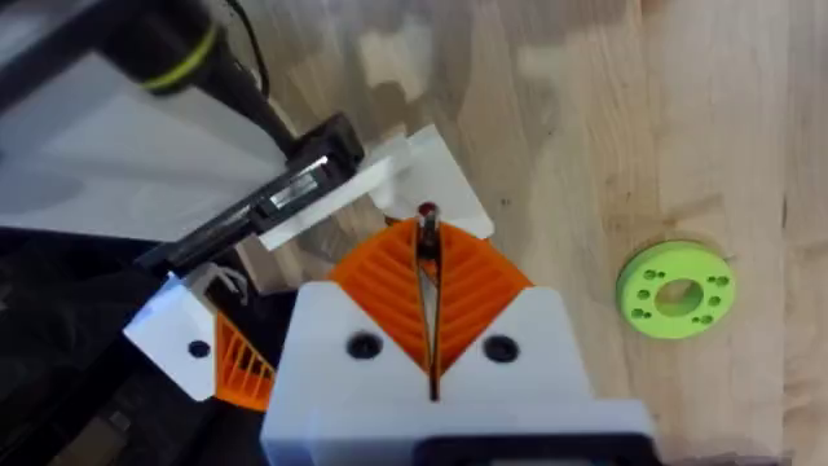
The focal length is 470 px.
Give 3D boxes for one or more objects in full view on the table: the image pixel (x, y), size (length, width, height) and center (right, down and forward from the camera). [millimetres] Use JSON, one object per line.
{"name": "green round disc", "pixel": [670, 289], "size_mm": [92, 86, 21], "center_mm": [217, 45, 399]}

